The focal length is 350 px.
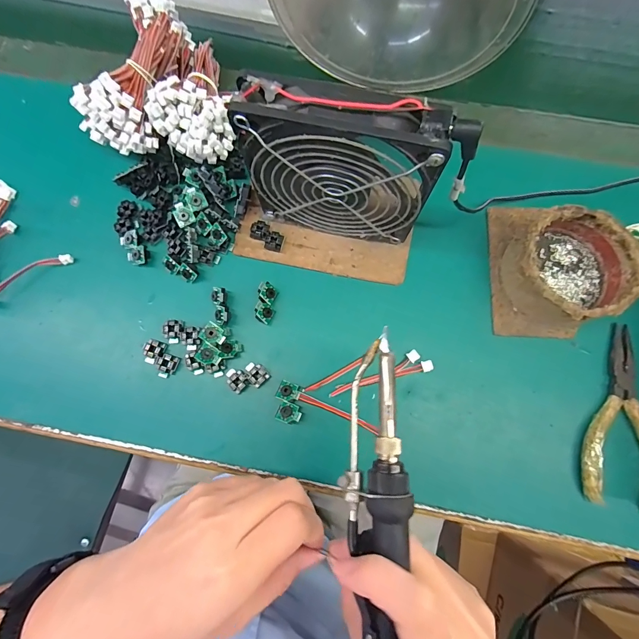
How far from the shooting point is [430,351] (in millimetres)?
274

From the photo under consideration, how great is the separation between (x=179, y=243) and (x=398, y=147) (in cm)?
19.2

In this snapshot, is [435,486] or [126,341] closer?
[435,486]

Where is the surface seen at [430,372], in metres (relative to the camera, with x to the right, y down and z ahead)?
(0.086, 0.041, 0.270)

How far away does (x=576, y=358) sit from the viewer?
0.274 meters

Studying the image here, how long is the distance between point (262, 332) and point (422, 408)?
14.0 cm

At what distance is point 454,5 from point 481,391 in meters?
0.297

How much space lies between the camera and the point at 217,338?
0.265 meters

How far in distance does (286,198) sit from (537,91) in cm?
27.7

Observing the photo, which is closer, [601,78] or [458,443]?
[458,443]

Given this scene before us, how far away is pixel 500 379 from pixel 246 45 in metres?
0.391

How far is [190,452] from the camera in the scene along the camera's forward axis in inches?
10.48

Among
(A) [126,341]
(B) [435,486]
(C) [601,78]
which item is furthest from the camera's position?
(C) [601,78]

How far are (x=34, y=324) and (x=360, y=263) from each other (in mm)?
280

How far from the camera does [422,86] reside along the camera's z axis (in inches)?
12.18

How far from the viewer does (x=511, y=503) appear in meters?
0.254

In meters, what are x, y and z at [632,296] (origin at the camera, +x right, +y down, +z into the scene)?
(0.215, -0.016, 0.239)

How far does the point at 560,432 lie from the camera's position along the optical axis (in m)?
0.261

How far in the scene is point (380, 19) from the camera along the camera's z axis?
0.884 ft

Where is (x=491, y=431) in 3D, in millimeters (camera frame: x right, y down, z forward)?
(130, 85, 263)

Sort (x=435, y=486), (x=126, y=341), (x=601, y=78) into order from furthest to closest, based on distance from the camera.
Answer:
(x=601, y=78), (x=126, y=341), (x=435, y=486)

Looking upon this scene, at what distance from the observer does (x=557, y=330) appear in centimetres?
27.5

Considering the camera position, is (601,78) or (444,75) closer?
(444,75)
